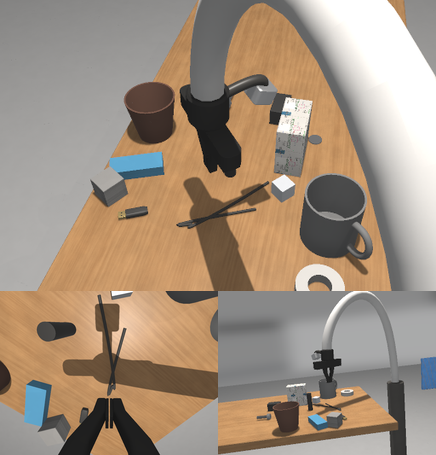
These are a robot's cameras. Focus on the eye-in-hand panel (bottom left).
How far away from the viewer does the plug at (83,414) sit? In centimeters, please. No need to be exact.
25

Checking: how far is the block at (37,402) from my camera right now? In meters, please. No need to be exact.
0.23

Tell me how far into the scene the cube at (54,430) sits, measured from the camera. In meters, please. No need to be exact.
0.23

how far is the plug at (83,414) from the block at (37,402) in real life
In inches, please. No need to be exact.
4

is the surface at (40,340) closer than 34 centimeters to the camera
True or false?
true

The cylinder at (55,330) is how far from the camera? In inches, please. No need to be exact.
5

